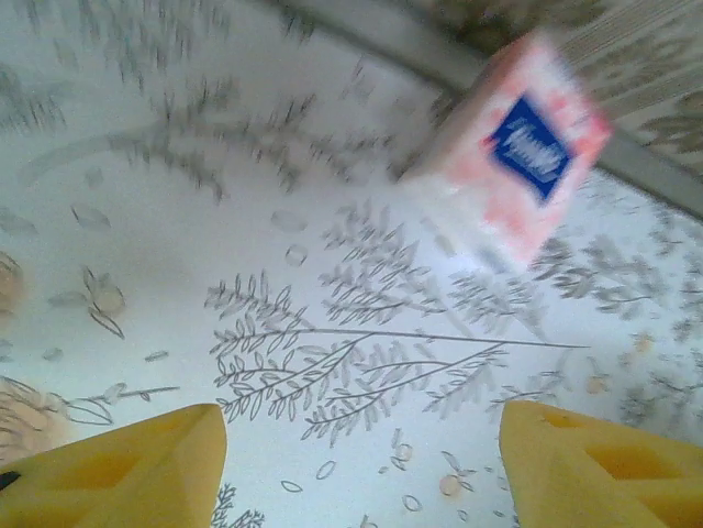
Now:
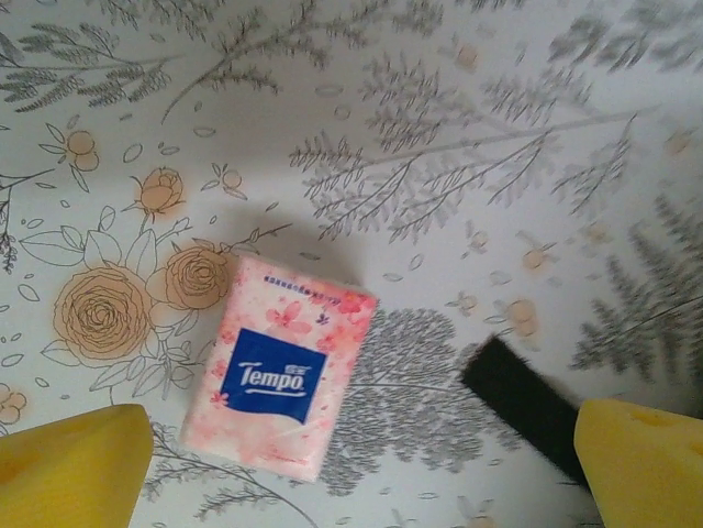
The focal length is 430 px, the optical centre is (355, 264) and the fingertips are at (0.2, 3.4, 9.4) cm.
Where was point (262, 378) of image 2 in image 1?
out of view
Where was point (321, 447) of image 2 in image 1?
out of view
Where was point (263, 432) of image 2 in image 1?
out of view
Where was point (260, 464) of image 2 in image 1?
out of view
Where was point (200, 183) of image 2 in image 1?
[52, 290]
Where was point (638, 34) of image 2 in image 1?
[591, 269]
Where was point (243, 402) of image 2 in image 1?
out of view
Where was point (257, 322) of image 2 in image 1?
out of view
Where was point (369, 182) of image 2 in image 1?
[301, 354]
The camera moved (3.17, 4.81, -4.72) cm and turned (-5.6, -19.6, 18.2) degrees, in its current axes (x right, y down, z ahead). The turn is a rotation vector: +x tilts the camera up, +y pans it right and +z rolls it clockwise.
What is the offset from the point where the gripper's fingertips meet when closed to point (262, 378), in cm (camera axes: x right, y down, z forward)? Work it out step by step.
In image 1: out of view, so can't triangulate
Depth by eye ≈ 15.4 cm
Right of the camera = (x - centre x) * depth / focal length = (262 - 355) * 15.4 / 430 = -3.3 cm
Down from the camera = (y - centre y) * depth / focal length = (378 - 264) * 15.4 / 430 = 4.1 cm
From the fingertips = (right, down, depth) - fingertips = (-3.3, 4.1, 15.4) - (0.2, 3.4, 9.4) = (-3.5, 0.7, 6.0) cm
Would closing now pinch that exact spot? no
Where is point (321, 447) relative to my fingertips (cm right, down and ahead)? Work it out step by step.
In image 1: out of view, so can't triangulate
Depth by eye ≈ 15.9 cm
Right of the camera = (x - centre x) * depth / focal length = (321 - 355) * 15.9 / 430 = -1.3 cm
Down from the camera = (y - centre y) * depth / focal length = (447 - 264) * 15.9 / 430 = 6.8 cm
From the fingertips = (right, down, depth) - fingertips = (-1.3, 6.8, 15.9) - (0.2, 3.4, 9.4) = (-1.5, 3.4, 6.5) cm
Would closing now pinch that exact spot? no
